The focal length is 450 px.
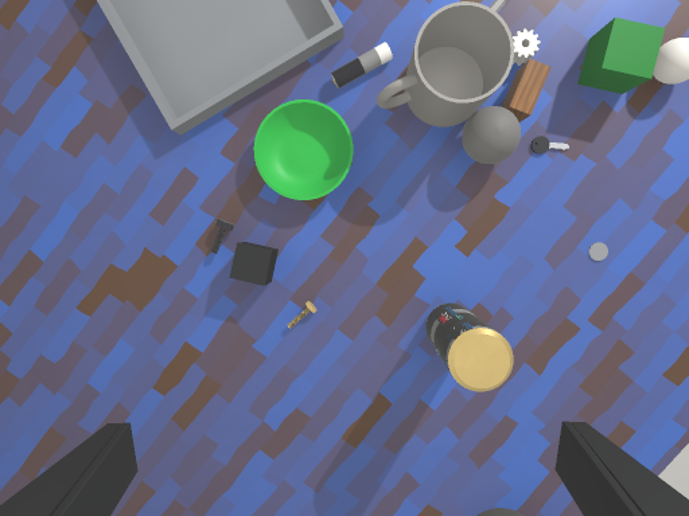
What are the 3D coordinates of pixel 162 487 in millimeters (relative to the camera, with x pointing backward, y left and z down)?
(-520, 211, 266)

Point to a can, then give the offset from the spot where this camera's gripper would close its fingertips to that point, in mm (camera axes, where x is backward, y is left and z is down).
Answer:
(470, 347), offset (-248, -101, 24)

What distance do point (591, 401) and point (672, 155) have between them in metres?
0.279

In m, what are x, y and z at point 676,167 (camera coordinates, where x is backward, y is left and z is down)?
(-0.477, -0.353, -0.097)

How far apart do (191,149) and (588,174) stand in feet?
1.417

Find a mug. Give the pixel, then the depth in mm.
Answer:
(454,65), 475 mm

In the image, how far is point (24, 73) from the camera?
0.496 meters

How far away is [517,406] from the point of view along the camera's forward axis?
499 mm

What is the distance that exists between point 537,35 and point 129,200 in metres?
0.466

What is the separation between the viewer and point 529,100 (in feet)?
1.453

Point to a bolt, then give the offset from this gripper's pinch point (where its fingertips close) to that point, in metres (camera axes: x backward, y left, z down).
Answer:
(303, 313), offset (-0.377, 0.045, 0.013)

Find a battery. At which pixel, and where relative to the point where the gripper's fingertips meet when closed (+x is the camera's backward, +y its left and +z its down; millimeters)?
[361,65], offset (-350, -17, -248)

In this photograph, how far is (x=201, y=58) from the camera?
0.485m

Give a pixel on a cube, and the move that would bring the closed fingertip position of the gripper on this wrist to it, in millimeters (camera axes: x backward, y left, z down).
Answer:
[253,264], offset (-348, 94, -42)

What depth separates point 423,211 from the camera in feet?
1.606

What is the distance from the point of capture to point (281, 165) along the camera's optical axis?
1.598ft

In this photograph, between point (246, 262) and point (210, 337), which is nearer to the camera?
point (246, 262)

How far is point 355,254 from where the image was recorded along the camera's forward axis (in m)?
0.495

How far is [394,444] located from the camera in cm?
50.7

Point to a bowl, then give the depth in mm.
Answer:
[303,149], 486 mm

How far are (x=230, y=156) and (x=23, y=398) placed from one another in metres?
0.370

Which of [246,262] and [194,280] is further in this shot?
[194,280]

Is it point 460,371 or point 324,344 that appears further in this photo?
point 324,344
